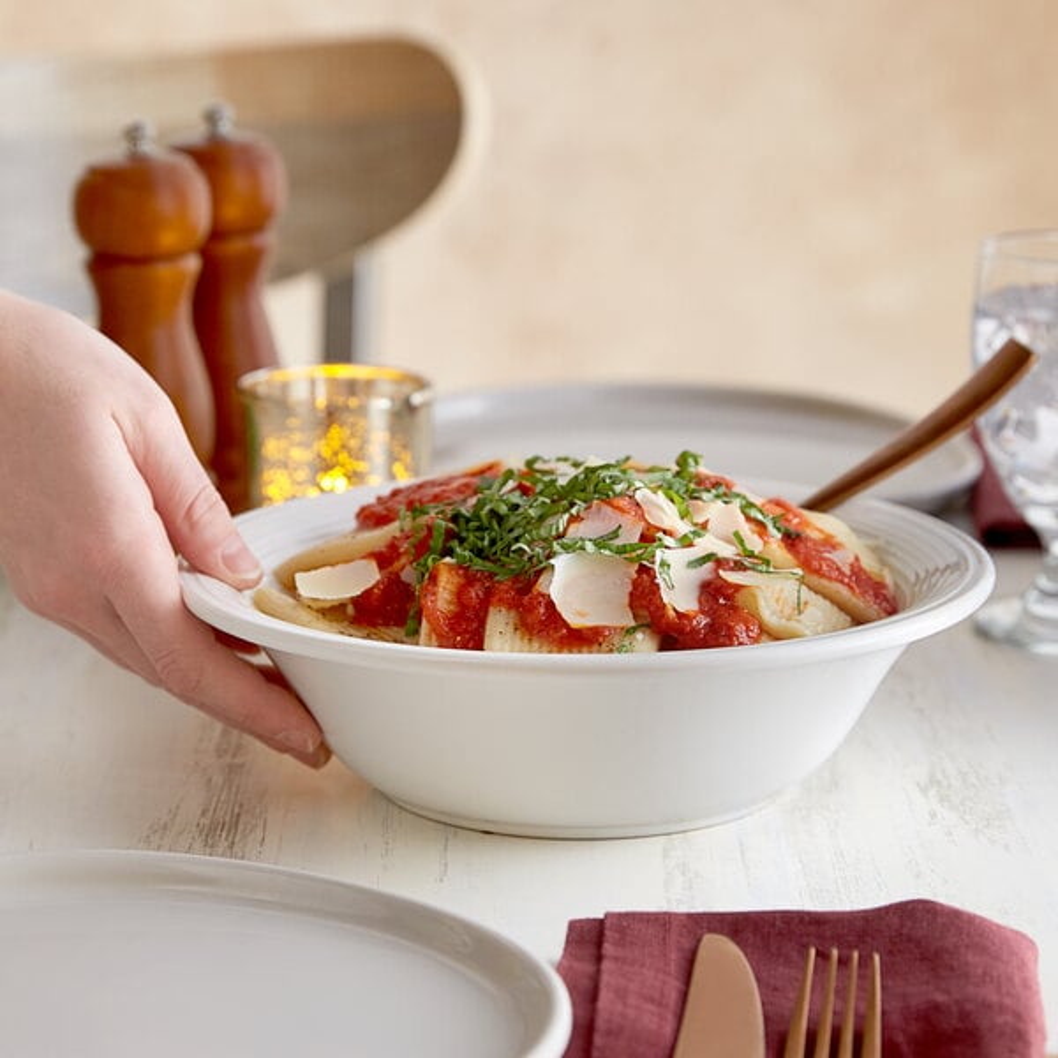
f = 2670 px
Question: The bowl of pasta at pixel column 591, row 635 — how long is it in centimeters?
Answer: 25.1 centimetres

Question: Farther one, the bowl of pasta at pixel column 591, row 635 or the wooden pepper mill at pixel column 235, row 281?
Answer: The wooden pepper mill

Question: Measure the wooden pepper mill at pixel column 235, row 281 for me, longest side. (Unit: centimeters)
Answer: 17.9 centimetres

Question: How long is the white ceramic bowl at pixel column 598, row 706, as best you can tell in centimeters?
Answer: 24.9 centimetres

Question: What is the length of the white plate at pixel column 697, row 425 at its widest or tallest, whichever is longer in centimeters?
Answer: 27.2 centimetres

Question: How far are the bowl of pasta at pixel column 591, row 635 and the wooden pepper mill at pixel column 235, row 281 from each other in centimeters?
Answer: 43.6 centimetres

